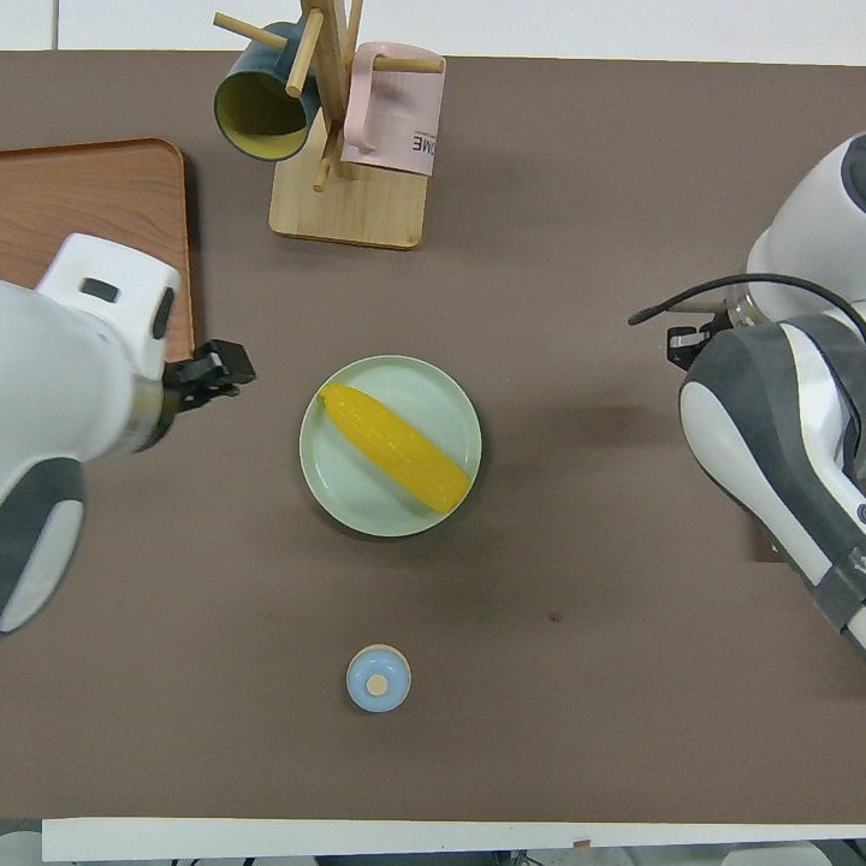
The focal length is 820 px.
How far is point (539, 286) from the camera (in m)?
0.872
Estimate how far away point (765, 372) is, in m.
0.413
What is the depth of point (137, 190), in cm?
87.3
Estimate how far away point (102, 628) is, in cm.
83.5
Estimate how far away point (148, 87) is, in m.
0.882
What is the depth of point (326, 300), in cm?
86.7
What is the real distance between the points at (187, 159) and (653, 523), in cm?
62.5
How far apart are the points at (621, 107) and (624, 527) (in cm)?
45.1
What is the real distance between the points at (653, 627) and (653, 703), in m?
0.076
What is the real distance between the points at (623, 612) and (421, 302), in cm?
38.5
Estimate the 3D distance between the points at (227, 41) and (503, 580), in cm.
64.2
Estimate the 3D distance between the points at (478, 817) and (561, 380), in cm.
44.9
